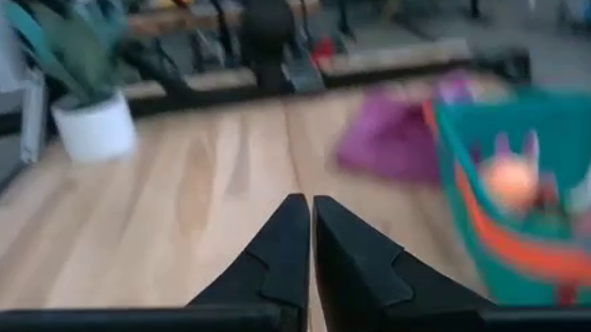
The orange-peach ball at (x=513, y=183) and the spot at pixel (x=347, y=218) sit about 35.3 cm from each other.
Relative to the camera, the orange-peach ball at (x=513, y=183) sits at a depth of 39.5 cm.
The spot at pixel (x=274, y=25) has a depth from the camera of 67.3 cm.
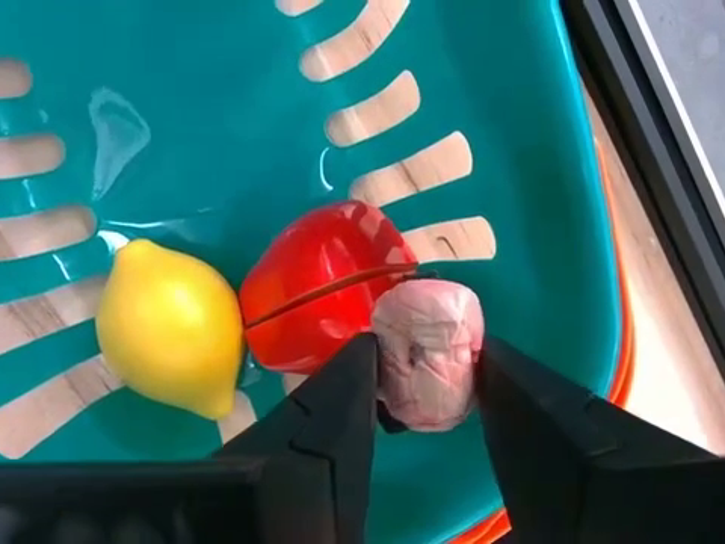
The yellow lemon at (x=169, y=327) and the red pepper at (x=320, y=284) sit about 4.8 cm from each other.
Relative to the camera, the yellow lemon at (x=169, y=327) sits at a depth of 15.3 cm.
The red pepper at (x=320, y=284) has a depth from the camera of 14.7 cm.
